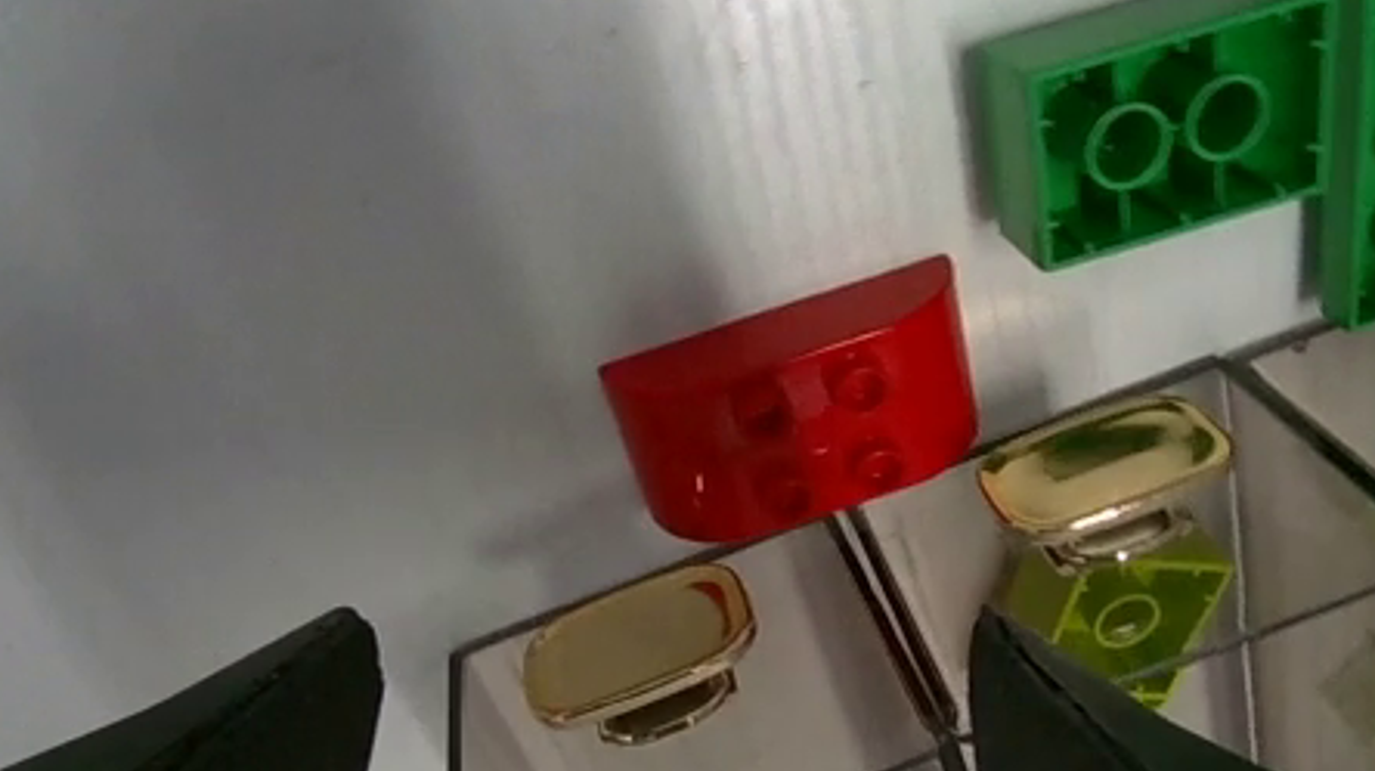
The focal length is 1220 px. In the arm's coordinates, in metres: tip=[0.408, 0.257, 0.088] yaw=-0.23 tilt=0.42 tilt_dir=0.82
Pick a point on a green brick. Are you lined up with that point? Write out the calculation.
Green brick: at (1159, 116)
Where the gripper would land: (600, 398)
Offset right in the image ~ 0.082 m
Offset up in the image ~ 0.049 m
Image right, in the arm's axes = (cos(yaw), sin(yaw)) = (cos(-0.23), sin(-0.23)) = (0.974, -0.228)
Image up, in the arm's axes = (-sin(yaw), cos(yaw)) = (0.228, 0.974)
Move = offset right * image right + offset up * image up = 0.082 * (0.974, -0.228) + 0.049 * (0.228, 0.974) = (0.091, 0.029) m
Goal = tip + move = (0.408, 0.257) + (0.091, 0.029) = (0.499, 0.286) m
Length of the move = sqrt(0.091**2 + 0.029**2) = 0.096 m
Lined up (within 0.02 m)? 0.096 >= 0.02, so no
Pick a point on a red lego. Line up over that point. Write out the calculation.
Red lego: at (788, 416)
Where the gripper would land: (600, 398)
Offset right in the image ~ 0.028 m
Offset up in the image ~ 0.002 m
Image right, in the arm's axes = (cos(yaw), sin(yaw)) = (cos(-0.23), sin(-0.23)) = (0.974, -0.228)
Image up, in the arm's axes = (-sin(yaw), cos(yaw)) = (0.228, 0.974)
Move = offset right * image right + offset up * image up = 0.028 * (0.974, -0.228) + 0.002 * (0.228, 0.974) = (0.028, -0.004) m
Goal = tip + move = (0.408, 0.257) + (0.028, -0.004) = (0.436, 0.253) m
Length of the move = sqrt(0.028**2 + (-0.004)**2) = 0.028 m
Lined up before moving (within 0.02 m)? 0.028 >= 0.02, so no
